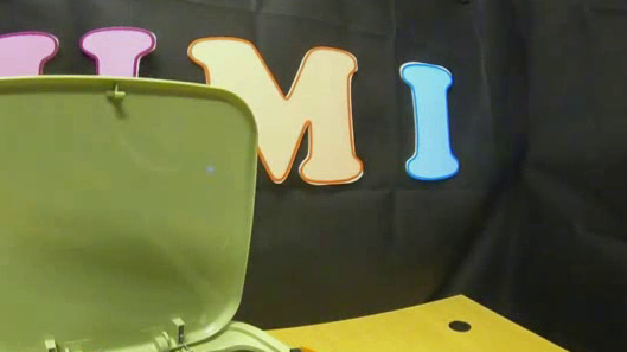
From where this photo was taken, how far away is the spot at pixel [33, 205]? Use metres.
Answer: 0.140 metres
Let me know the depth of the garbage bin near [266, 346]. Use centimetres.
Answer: 24.3 centimetres
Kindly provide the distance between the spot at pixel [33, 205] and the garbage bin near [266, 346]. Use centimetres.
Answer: 18.8 centimetres
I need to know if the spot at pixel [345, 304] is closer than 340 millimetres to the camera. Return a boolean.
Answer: false
